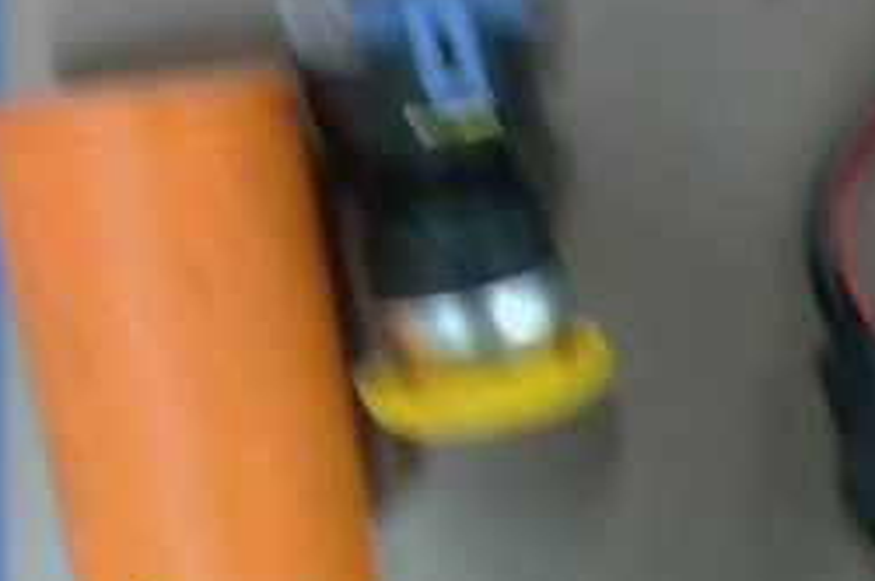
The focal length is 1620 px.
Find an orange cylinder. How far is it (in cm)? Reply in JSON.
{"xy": [148, 197], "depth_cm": 22.0}
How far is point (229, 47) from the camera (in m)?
0.26
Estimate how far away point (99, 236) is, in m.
0.22
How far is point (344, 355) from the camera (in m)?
0.25
